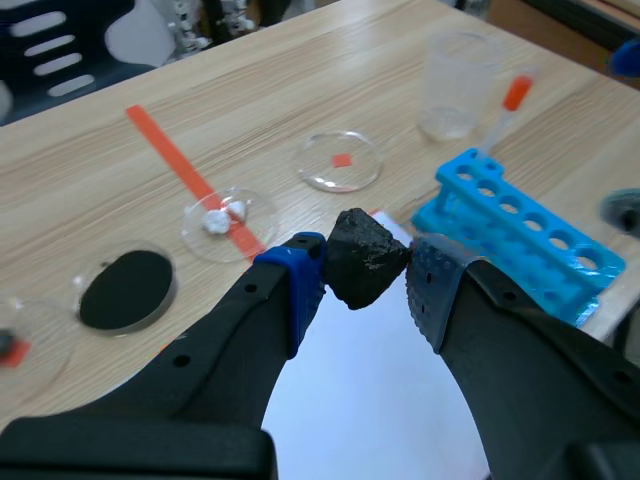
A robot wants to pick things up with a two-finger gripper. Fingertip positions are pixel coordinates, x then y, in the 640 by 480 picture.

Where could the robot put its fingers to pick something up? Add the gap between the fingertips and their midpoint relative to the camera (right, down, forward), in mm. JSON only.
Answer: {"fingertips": [[494, 103], [523, 128]], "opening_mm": 32, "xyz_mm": [134, -96, 284]}

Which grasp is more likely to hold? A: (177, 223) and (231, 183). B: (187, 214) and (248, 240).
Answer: B

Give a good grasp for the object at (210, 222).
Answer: [[192, 247], [257, 195]]

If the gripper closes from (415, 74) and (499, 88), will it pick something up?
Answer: Yes

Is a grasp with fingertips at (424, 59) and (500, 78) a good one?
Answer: Yes

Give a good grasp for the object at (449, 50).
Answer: [[419, 63], [501, 80]]

